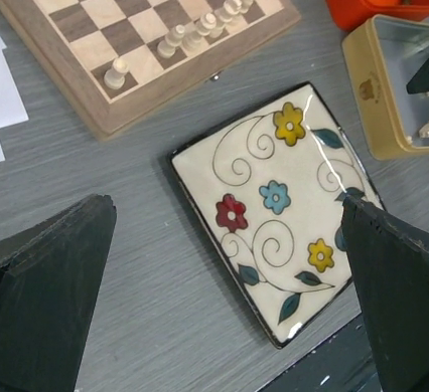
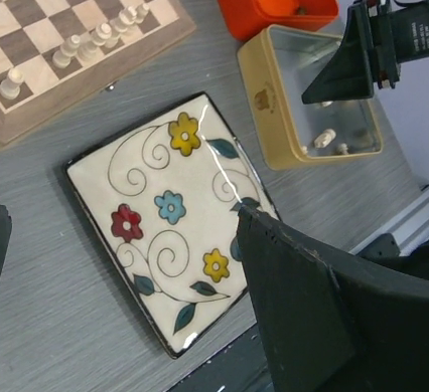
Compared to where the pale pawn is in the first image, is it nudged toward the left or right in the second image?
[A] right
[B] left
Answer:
[B] left
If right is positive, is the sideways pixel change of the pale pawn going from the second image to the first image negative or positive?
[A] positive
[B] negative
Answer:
[A] positive
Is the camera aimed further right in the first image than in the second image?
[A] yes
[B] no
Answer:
[B] no
